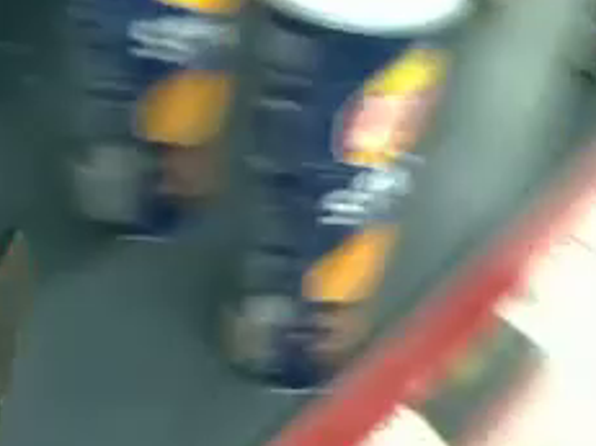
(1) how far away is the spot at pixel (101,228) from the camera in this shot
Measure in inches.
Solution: 19.0
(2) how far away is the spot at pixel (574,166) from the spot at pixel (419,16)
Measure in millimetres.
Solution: 313
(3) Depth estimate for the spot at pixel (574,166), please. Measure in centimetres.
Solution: 57.2
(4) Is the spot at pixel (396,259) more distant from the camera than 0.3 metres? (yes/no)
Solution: Yes
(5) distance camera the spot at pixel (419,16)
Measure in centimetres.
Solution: 29.6
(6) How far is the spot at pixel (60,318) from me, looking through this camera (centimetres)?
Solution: 43.5
